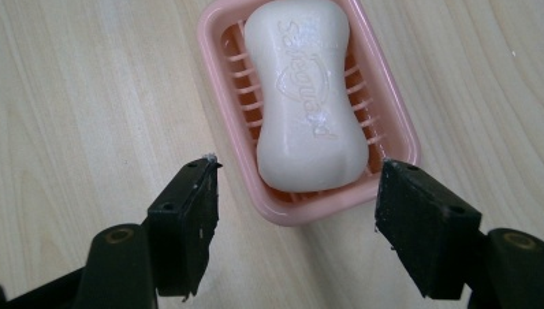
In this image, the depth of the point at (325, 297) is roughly 164 millimetres.
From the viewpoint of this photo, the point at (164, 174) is 175 millimetres away.
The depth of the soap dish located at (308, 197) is 141 millimetres.
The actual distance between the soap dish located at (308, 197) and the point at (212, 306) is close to 86 millimetres.
